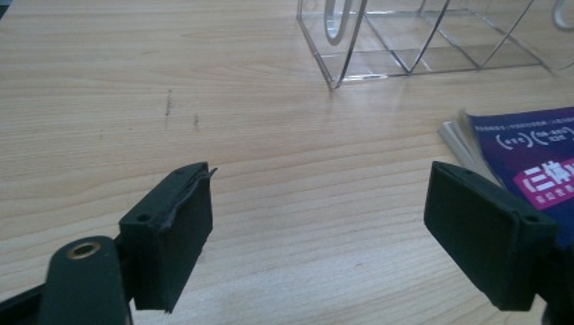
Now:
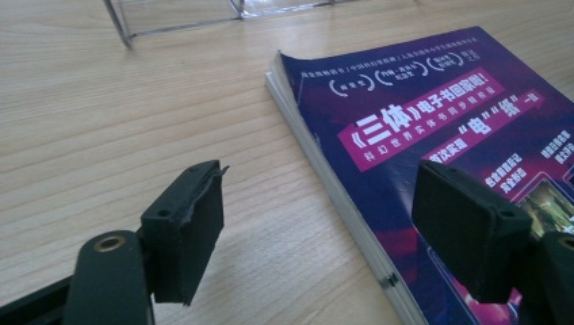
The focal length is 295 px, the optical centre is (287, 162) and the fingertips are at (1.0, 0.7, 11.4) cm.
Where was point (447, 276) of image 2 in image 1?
out of view
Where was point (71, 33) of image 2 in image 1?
[289, 74]
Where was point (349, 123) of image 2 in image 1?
[519, 171]
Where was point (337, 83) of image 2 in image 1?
[502, 137]
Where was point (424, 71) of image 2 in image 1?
[573, 136]
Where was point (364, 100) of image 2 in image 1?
[526, 154]
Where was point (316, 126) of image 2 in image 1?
[495, 170]
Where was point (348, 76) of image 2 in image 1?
[509, 133]
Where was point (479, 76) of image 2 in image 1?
out of view
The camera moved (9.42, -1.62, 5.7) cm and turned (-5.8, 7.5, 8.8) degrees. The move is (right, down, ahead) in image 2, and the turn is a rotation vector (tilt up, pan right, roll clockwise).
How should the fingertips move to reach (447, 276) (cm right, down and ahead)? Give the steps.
Match in image 1: out of view, so can't triangulate
Depth ≈ 11.9 cm
Right of the camera = (x - centre x) * depth / focal length = (447 - 287) * 11.9 / 295 = 6.5 cm
Down from the camera = (y - centre y) * depth / focal length = (276 - 162) * 11.9 / 295 = 4.6 cm
From the fingertips = (right, down, depth) - fingertips = (6.5, 4.6, 11.9) - (1.0, 0.7, 11.4) = (5.5, 3.9, 0.5) cm
Would the fingertips close on that exact spot? no
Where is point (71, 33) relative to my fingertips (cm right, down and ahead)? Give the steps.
Match in image 1: (289, 74)
Lens distortion: small
With the camera's turn undone = (289, 74) rotated by (5.8, -7.5, -8.8) degrees = (233, 43)
Disparity in x = 233 - 71 = 162 px
Pixels from centre = 233 - 287 = -54 px
Depth = (focal length * move right - pixels from centre * move ahead) / disparity = (295 * 9.42 - (-54) * 5.7) / 162 = (2778.9 - (-307.8)) / 162 = 3086.7 / 162 = 19.1 cm
Right of the camera ≈ -14.2 cm
Down from the camera ≈ -8.5 cm
From the fingertips = (right, down, depth) - fingertips = (-14.2, -8.5, 19.1) - (1.0, 0.7, 11.4) = (-15.2, -9.2, 7.7) cm
Would the fingertips close on that exact spot? no
